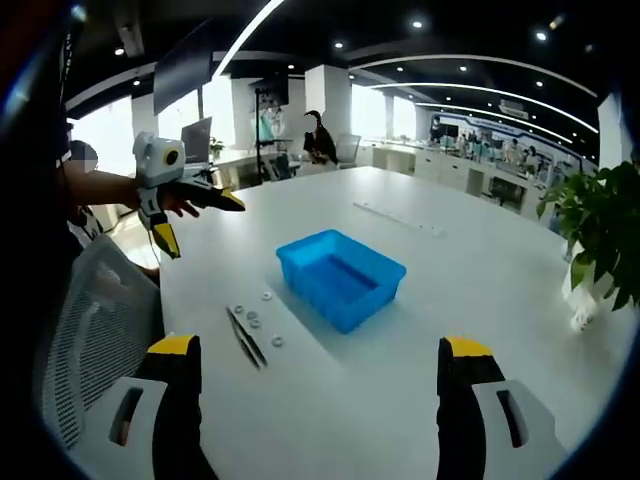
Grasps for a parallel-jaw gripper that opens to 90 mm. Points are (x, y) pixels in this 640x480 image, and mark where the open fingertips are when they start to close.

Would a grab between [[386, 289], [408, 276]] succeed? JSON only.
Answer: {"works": false, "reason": "off_balance"}

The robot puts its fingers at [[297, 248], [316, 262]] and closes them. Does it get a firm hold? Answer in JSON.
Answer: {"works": true}

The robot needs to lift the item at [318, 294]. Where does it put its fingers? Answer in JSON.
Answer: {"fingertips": [[299, 306], [328, 289]]}

